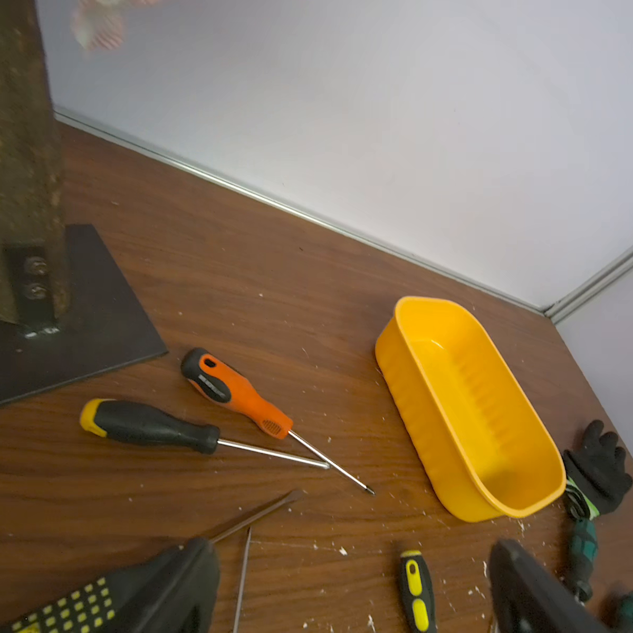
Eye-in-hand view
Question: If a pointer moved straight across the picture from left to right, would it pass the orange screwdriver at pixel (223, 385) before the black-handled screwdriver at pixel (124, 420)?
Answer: no

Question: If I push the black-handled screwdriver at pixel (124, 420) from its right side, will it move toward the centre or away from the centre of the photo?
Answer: away from the centre

